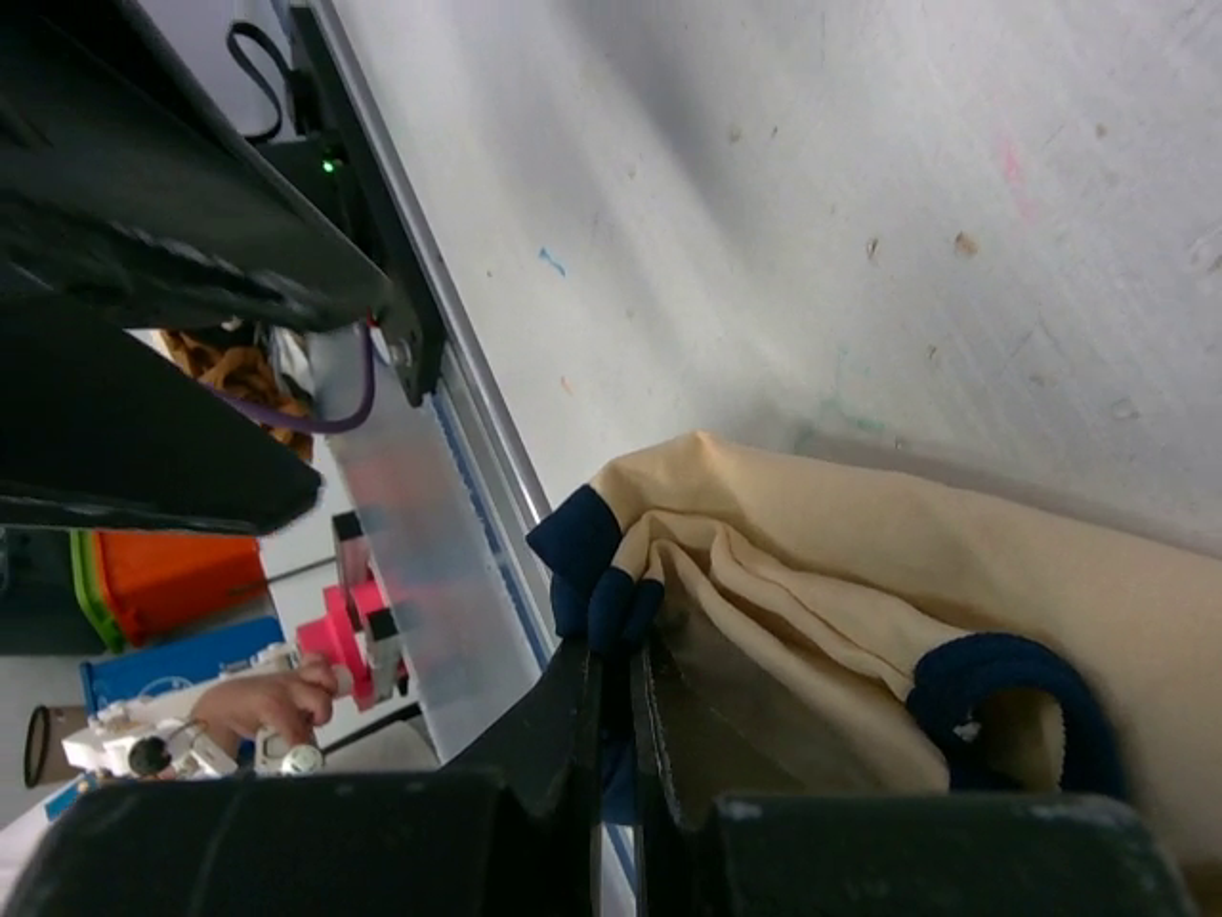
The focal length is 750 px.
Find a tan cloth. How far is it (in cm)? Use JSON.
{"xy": [833, 572], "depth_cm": 11.7}
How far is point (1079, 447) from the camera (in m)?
0.089
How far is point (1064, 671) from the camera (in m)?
0.088
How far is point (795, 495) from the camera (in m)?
0.119
